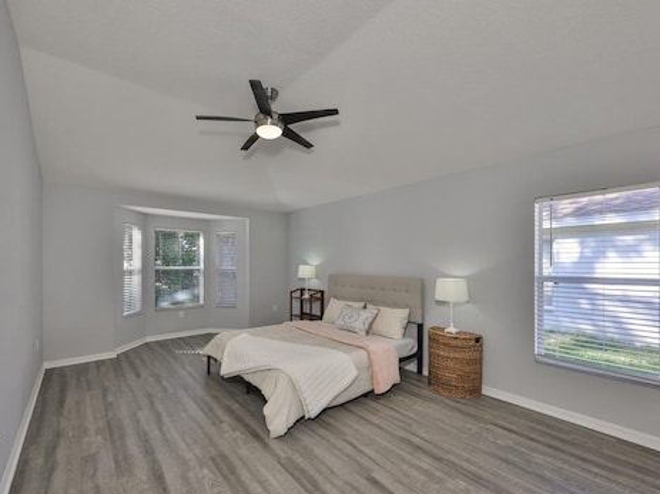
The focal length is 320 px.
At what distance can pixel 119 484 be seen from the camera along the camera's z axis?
79.3 inches

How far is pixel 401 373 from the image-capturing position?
4.39 metres

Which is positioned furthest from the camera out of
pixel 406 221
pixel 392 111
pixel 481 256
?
pixel 406 221

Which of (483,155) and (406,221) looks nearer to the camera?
(483,155)

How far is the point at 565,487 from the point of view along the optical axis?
2369mm

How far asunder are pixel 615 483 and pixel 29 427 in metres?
4.60

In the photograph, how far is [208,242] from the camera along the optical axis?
249 inches

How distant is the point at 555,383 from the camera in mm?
3405

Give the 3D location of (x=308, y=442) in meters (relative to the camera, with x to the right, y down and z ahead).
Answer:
(-0.20, 1.63, 2.69)

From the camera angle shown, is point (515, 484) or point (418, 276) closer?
point (515, 484)

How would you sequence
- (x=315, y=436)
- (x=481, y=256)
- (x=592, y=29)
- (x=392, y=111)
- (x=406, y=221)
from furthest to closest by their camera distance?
(x=406, y=221) → (x=481, y=256) → (x=392, y=111) → (x=315, y=436) → (x=592, y=29)

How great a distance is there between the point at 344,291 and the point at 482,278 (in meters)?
2.13

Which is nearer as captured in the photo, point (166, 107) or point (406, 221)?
point (166, 107)

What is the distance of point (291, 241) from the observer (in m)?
6.72

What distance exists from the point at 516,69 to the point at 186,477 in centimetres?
384

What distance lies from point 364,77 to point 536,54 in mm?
1231

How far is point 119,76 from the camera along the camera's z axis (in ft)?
8.69

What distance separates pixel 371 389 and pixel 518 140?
9.83 feet

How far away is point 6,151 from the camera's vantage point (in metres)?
1.86

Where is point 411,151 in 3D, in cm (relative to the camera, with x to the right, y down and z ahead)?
(90, -112, 389)

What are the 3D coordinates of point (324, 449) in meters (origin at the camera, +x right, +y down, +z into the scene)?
(-0.07, 1.62, 2.60)

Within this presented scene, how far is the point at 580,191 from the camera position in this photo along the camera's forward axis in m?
3.29

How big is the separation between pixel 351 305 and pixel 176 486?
3206 millimetres
